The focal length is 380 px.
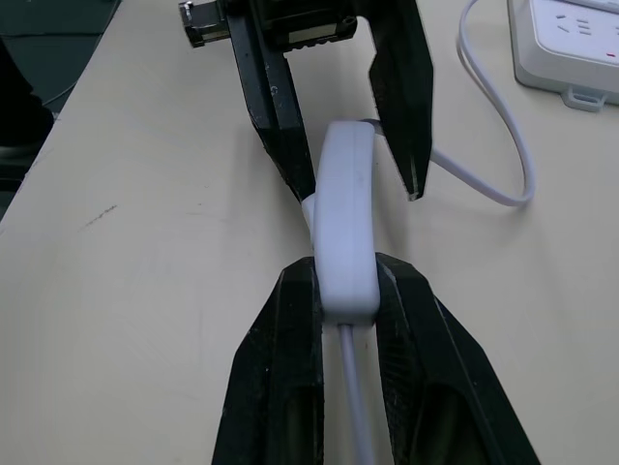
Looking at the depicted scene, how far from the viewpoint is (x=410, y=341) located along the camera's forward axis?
0.065m

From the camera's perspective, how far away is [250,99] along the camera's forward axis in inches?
4.82

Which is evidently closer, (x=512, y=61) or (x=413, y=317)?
(x=413, y=317)

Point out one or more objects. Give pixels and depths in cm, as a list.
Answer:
- switch [345, 228]: 8.7 cm

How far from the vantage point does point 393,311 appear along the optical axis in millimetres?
73

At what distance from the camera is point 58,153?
0.189 m

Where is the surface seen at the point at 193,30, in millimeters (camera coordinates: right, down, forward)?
(-40, -73, 137)

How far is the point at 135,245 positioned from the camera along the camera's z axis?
0.556ft

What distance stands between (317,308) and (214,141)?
151mm

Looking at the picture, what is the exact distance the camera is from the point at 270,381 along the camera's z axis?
6.1 cm

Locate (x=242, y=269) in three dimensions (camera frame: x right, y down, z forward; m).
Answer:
(-0.028, 0.017, 0.169)

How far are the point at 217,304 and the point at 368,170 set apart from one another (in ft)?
0.314

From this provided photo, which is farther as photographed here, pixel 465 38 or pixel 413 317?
pixel 465 38

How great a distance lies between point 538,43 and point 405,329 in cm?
24.9

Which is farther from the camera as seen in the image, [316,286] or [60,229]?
[60,229]

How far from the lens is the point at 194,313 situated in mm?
158

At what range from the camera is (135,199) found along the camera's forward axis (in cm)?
18.1

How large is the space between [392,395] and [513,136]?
20.8cm
